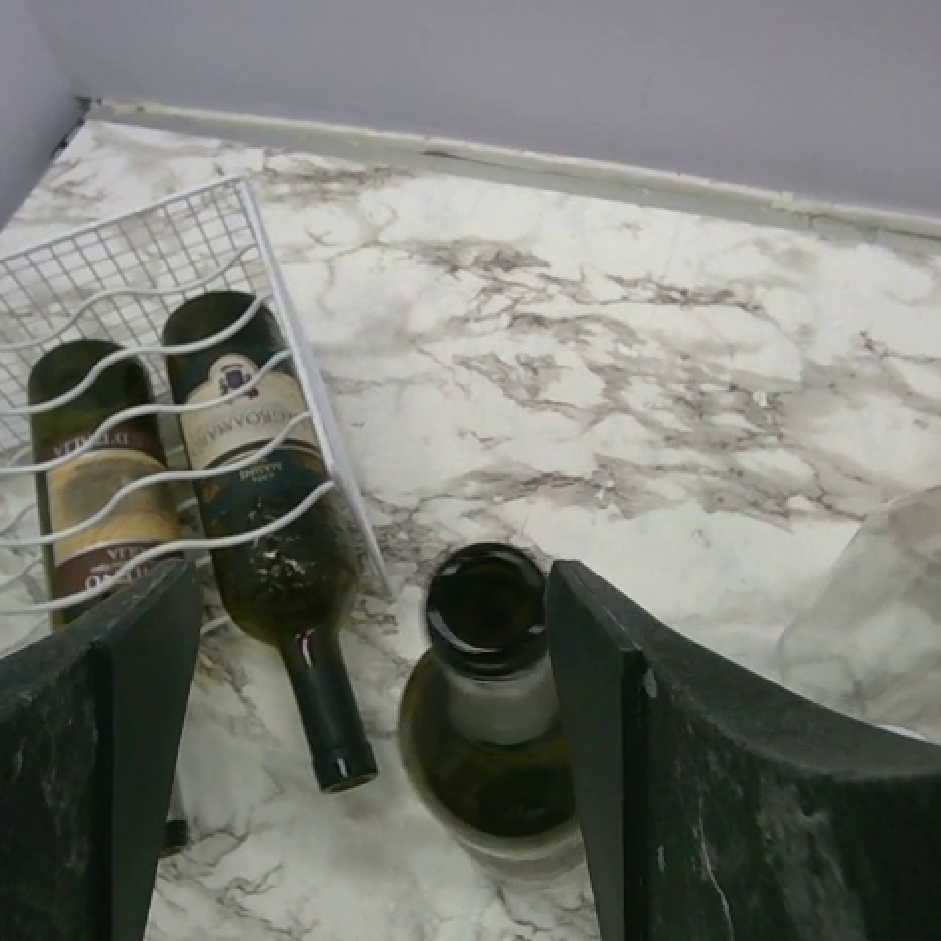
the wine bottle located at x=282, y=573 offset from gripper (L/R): 6 cm to the left.
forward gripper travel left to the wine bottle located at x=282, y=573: 16 cm.
